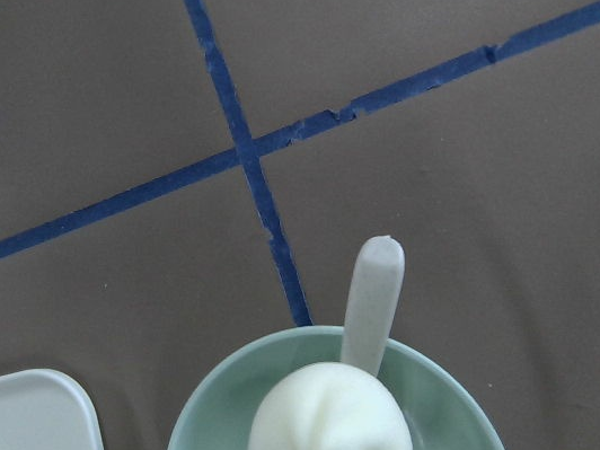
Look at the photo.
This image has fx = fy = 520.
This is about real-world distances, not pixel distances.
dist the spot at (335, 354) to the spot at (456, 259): 7.5 centimeters
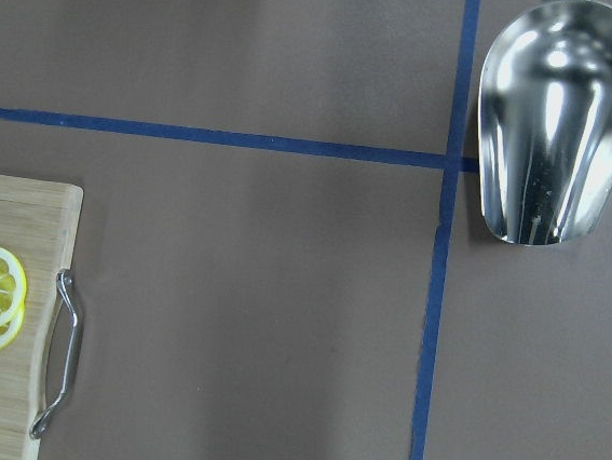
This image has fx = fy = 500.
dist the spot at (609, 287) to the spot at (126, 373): 32.5 centimeters
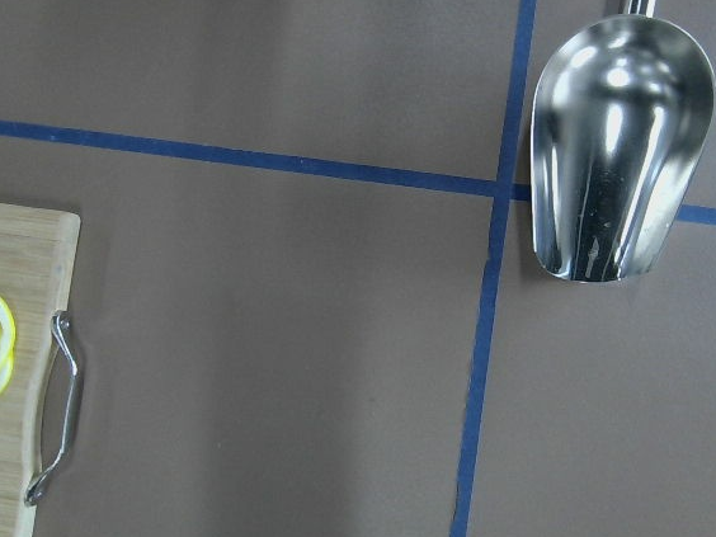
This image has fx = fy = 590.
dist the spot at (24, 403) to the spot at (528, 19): 37.9 centimeters
